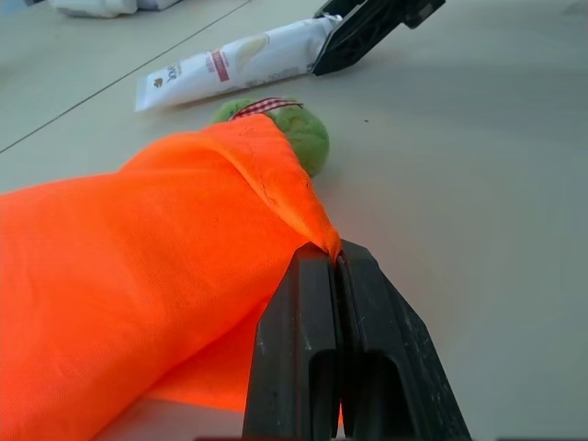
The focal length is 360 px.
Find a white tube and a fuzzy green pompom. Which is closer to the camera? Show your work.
White tube: pixel (285, 52), depth ≈ 26.7 cm
Fuzzy green pompom: pixel (307, 135), depth ≈ 18.5 cm
Compare the depths: 18.5 < 26.7
Answer: fuzzy green pompom
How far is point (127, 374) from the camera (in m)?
0.114
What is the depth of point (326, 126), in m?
0.222
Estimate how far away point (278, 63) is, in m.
0.270
